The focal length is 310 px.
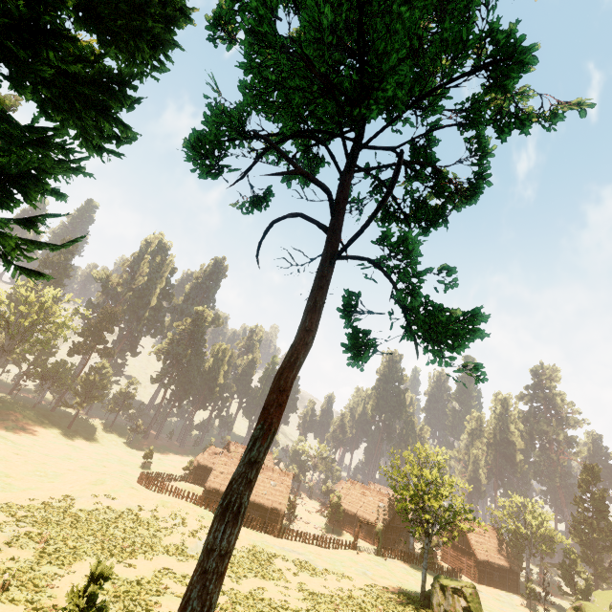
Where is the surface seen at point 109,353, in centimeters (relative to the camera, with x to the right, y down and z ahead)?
(-4335, 1044, 6750)

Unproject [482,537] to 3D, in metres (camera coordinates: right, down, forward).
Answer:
(30.04, 39.48, 52.09)

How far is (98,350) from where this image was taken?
213ft

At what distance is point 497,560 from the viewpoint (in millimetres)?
49406

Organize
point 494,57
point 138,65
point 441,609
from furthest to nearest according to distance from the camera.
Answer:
point 441,609 > point 138,65 > point 494,57

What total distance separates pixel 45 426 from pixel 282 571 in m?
54.7

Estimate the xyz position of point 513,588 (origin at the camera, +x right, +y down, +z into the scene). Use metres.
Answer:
(32.98, 45.02, 48.75)

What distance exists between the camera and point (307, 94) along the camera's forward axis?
26.3ft

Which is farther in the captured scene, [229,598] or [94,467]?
[94,467]

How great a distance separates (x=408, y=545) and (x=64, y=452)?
55482 mm

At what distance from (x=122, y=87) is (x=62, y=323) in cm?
6420

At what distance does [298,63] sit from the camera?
7398 mm

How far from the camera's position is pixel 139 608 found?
15320 mm

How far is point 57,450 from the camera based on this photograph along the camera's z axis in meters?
47.2

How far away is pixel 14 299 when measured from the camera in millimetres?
76500

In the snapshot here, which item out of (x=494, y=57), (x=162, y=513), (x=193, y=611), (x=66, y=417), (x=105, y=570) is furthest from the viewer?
(x=66, y=417)

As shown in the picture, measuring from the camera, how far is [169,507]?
31047 millimetres

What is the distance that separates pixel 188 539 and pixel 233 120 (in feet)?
106

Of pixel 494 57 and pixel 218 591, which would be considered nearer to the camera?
pixel 218 591

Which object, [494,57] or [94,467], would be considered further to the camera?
[94,467]

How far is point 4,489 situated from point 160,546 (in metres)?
15.2

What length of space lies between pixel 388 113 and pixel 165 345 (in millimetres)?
79854

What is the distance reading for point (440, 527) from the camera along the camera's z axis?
27.6 meters
